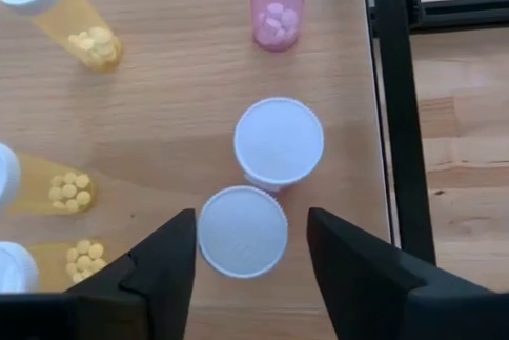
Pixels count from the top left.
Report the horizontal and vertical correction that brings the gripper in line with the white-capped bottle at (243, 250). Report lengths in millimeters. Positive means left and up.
+5, +0

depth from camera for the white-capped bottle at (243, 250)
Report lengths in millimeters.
95

